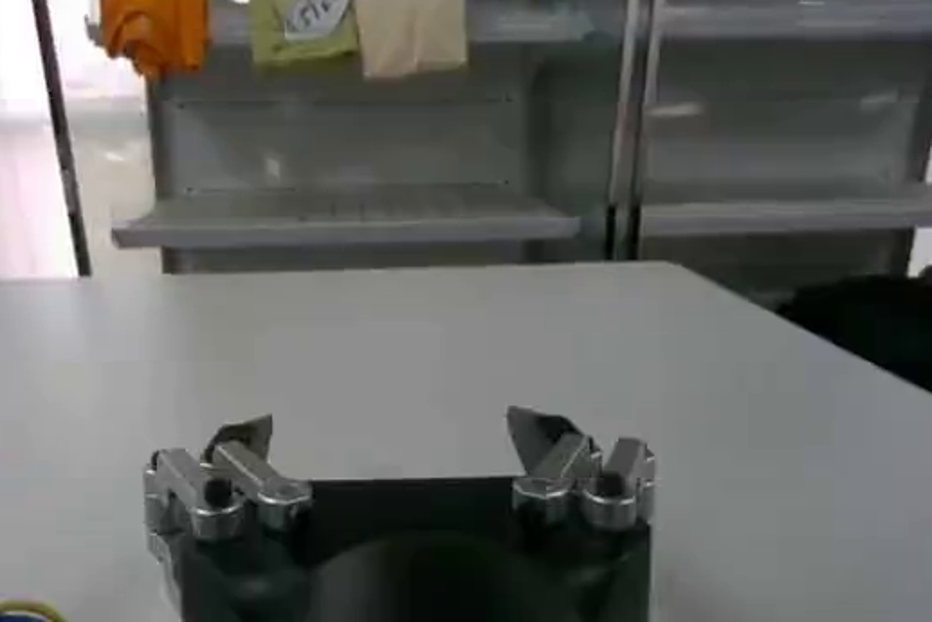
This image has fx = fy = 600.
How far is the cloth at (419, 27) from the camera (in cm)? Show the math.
True size ≈ 18.8 cm
Endpoints: (359, 33), (465, 23)
Size in pixels = √((465 - 359)² + (33 - 23)²) = 106 px
Distance = focal length · true size / size in pixels = 600 · 18.8 / 106 = 106.4 cm
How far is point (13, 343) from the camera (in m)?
0.45
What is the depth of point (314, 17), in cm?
104.0
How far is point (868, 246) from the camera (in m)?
1.53
